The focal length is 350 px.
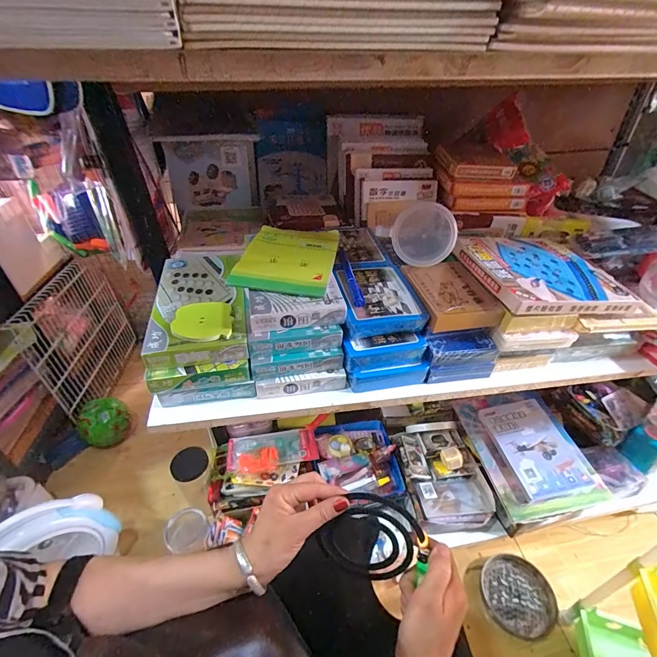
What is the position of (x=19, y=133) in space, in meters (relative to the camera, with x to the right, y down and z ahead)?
(-0.786, -0.497, 0.879)

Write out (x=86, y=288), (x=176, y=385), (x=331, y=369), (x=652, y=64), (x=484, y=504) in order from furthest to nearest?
(x=86, y=288) > (x=484, y=504) > (x=331, y=369) > (x=176, y=385) > (x=652, y=64)

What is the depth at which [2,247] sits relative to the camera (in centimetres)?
87.7

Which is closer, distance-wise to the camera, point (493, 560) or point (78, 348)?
point (493, 560)

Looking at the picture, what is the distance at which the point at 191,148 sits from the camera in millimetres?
636

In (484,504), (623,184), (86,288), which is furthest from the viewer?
(86,288)

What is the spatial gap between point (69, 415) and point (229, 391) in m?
0.870

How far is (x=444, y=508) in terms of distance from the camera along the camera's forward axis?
2.487ft

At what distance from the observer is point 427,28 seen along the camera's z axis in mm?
229

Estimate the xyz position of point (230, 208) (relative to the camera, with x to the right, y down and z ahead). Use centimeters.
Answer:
(-20.4, -24.9, 71.7)

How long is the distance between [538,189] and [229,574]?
825 millimetres

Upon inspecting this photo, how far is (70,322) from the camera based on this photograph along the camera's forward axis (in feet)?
3.534

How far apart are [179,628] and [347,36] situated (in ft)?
1.662

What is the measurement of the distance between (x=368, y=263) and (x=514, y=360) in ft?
0.834

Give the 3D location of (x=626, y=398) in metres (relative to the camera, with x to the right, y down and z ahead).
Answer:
(0.832, 0.196, 0.964)

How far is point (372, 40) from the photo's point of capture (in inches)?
8.88

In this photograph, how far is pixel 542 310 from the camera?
432 millimetres

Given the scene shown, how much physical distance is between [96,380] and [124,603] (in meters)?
1.035

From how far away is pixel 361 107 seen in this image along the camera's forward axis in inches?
28.96

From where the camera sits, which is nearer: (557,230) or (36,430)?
(557,230)

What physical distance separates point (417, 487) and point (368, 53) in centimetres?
80.6

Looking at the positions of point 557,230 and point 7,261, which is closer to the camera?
point 557,230

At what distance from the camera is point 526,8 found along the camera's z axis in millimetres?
222
